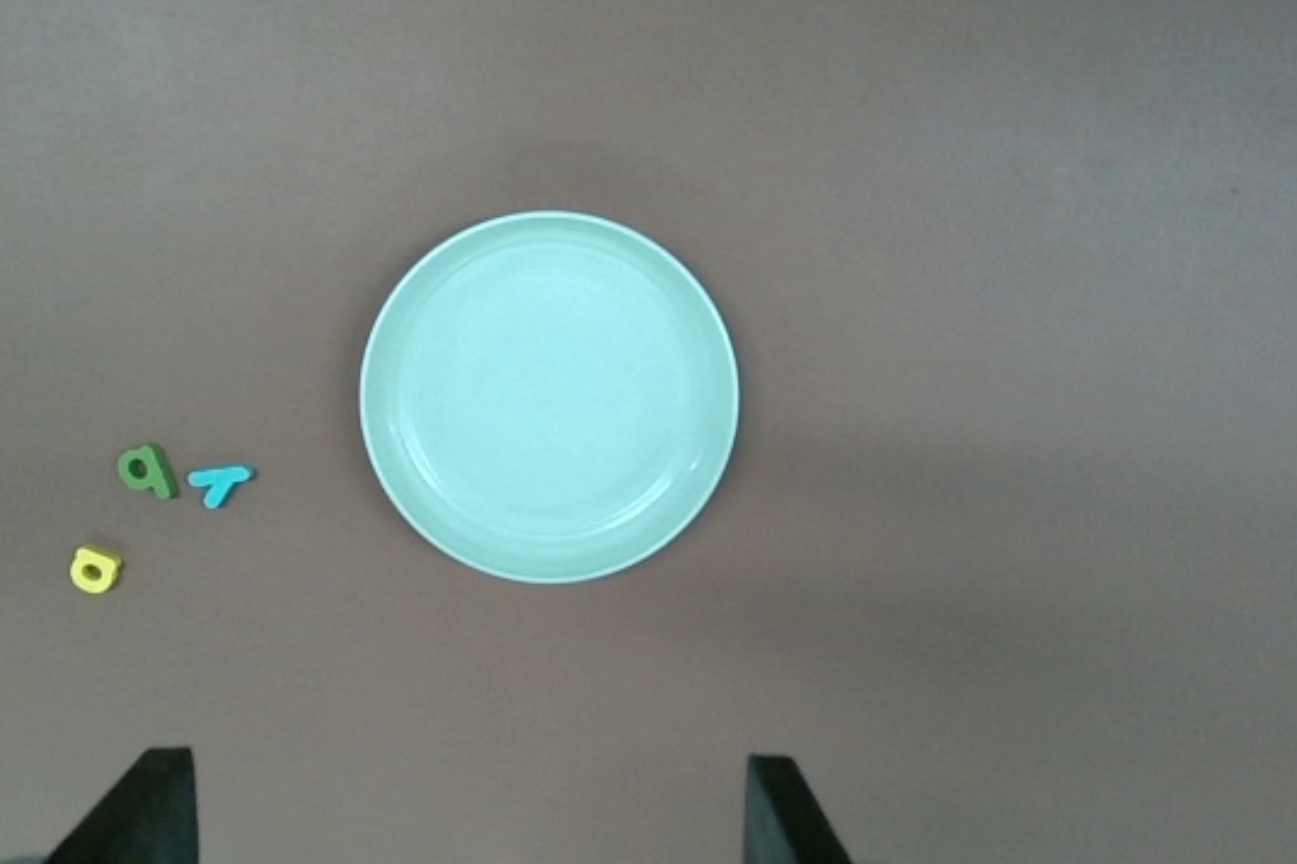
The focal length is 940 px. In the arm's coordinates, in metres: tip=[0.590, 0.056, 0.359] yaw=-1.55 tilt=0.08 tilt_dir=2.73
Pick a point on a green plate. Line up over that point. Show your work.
Green plate: at (548, 395)
Where the gripper would land: (537, 419)
Offset right in the picture ≈ 0.006 m
Offset up in the picture ≈ 0.013 m
Picture right, in the arm's axes = (cos(yaw), sin(yaw)) = (cos(-1.55), sin(-1.55)) = (0.021, -1.000)
Picture up, in the arm's axes = (-sin(yaw), cos(yaw)) = (1.000, 0.021)
Move = offset right × picture right + offset up × picture up = 0.006 × (0.021, -1.000) + 0.013 × (1.000, 0.021) = (0.013, -0.006) m
Goal = tip + move = (0.590, 0.056) + (0.013, -0.006) = (0.603, 0.050) m
Distance to move = √(0.013² + (-0.006)²) = 0.014 m
Lined up before the move (within 0.02 m)? 0.014 < 0.02, so yes
